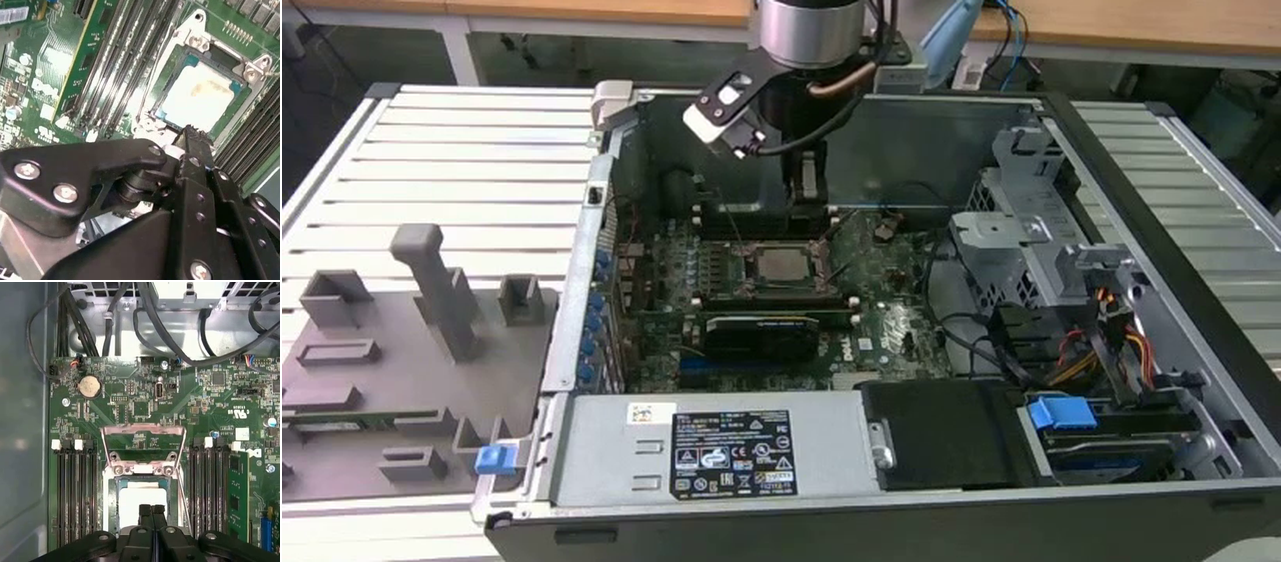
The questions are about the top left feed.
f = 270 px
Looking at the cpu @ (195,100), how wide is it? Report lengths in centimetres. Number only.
4.3
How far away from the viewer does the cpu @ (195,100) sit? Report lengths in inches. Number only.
7.7
